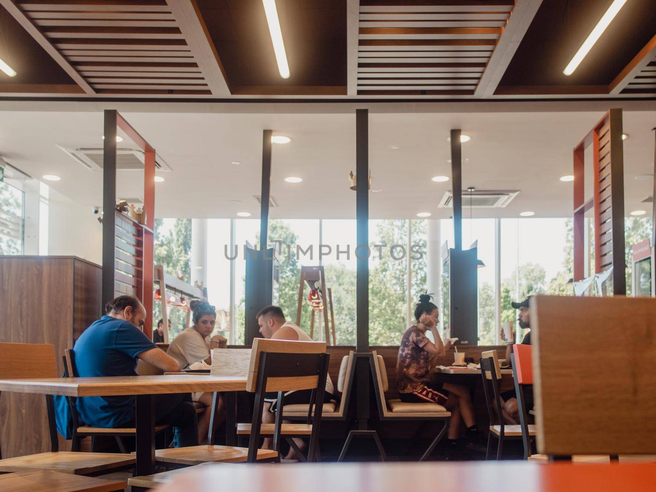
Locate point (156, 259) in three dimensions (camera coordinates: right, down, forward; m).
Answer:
(-3.78, 0.29, 14.71)

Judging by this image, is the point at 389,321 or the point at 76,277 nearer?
the point at 76,277

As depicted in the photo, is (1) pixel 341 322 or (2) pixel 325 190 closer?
(2) pixel 325 190

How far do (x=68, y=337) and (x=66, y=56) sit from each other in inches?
88.2

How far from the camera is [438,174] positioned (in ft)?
28.5

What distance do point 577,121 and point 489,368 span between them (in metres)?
3.55

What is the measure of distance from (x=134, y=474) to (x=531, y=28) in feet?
15.9

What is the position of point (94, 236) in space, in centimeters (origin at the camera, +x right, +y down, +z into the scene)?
(-456, -18, 1306)

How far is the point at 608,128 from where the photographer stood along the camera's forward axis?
20.5 feet

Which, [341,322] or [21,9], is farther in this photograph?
[341,322]

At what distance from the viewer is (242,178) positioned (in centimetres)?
895

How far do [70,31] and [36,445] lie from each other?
3067mm

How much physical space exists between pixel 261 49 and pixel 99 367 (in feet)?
11.5

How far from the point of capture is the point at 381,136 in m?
7.23

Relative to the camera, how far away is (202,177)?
893 centimetres

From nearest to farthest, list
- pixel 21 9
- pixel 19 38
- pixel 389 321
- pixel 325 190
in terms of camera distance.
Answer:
1. pixel 21 9
2. pixel 19 38
3. pixel 325 190
4. pixel 389 321

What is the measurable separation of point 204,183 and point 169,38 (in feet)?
14.1

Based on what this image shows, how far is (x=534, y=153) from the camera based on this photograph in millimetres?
7704

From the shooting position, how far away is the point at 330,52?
6066mm

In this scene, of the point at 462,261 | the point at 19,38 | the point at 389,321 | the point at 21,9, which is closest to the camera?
the point at 21,9

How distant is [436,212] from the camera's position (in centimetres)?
1122

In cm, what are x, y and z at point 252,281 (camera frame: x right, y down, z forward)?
(-80, 37, 709)

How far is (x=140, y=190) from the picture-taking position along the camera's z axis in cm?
968
